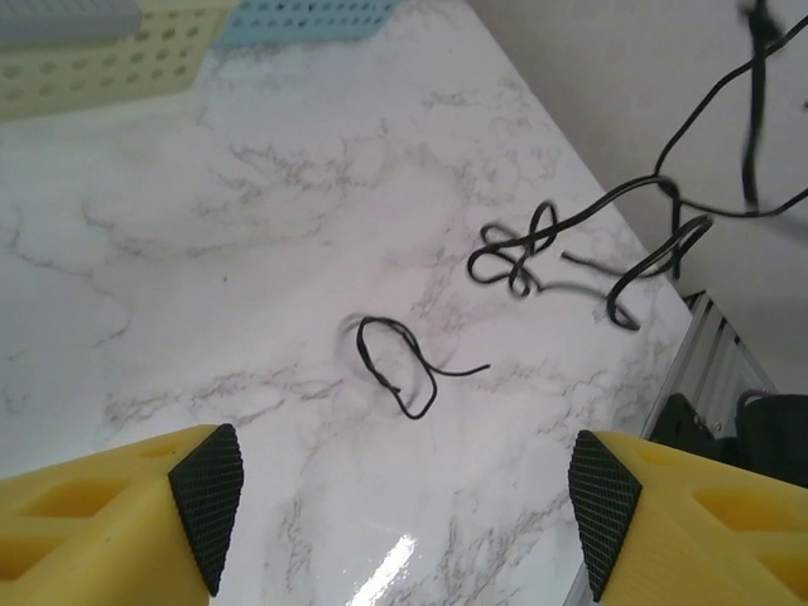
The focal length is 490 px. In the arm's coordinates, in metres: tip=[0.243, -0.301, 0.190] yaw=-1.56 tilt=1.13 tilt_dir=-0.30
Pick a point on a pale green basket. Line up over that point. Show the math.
Pale green basket: at (71, 76)
Going straight down, the gripper lands at: (198, 525)
Gap right in the image ≈ -0.113 m
Gap up in the image ≈ 0.195 m
Image right, in the arm's axes = (cos(yaw), sin(yaw)) = (cos(-1.56), sin(-1.56)) = (0.011, -1.000)
Image up, in the arm's axes = (-sin(yaw), cos(yaw)) = (1.000, 0.011)
Move = gap right × image right + gap up × image up = -0.113 × (0.011, -1.000) + 0.195 × (1.000, 0.011) = (0.194, 0.115) m
Target = tip + move = (0.243, -0.301) + (0.194, 0.115) = (0.437, -0.186) m
Length of the move = √(0.194² + 0.115²) = 0.226 m
Already lined up (within 0.02 m)? 0.226 ≥ 0.02, so no
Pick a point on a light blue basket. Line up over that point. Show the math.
Light blue basket: at (259, 22)
Going straight down, the gripper lands at: (198, 525)
Gap right in the image ≈ -0.037 m (as if seen from straight overhead; perspective puts the point's pixel right of the landing spot)
Gap up in the image ≈ 0.313 m
Image right, in the arm's axes = (cos(yaw), sin(yaw)) = (cos(-1.56), sin(-1.56)) = (0.011, -1.000)
Image up, in the arm's axes = (-sin(yaw), cos(yaw)) = (1.000, 0.011)
Move = gap right × image right + gap up × image up = -0.037 × (0.011, -1.000) + 0.313 × (1.000, 0.011) = (0.313, 0.040) m
Target = tip + move = (0.243, -0.301) + (0.313, 0.040) = (0.556, -0.261) m
Length of the move = √(0.313² + 0.040²) = 0.316 m
Already lined up (within 0.02 m)? 0.316 ≥ 0.02, so no
